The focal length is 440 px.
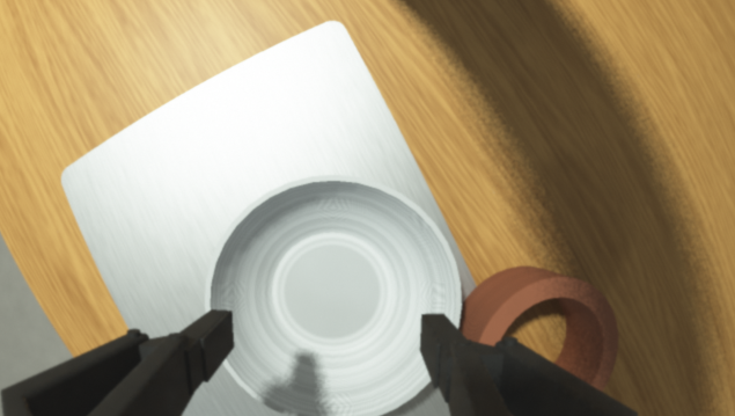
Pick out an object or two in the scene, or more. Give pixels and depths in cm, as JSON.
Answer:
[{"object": "bowl", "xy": [331, 297], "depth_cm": 26.3}]

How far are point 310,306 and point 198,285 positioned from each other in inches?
2.83

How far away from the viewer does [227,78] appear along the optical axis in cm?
26.0

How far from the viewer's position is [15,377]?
108.4 cm

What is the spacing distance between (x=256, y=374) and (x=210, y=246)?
0.273 ft

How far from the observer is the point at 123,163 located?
0.25 meters

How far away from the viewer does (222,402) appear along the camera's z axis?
261 mm

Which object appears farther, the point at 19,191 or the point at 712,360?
the point at 712,360

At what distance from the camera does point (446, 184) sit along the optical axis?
0.27m

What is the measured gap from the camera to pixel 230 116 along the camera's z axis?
26.0cm

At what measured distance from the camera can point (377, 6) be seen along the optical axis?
269 millimetres

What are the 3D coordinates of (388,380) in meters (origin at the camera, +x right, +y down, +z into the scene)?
(0.012, 0.100, 0.244)

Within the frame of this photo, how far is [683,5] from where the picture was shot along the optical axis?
0.29m

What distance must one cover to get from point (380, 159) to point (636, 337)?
0.24 meters

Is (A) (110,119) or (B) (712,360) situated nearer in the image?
(A) (110,119)

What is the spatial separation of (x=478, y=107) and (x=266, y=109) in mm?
135

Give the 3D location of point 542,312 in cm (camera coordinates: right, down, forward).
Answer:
(12.0, 7.1, 28.2)
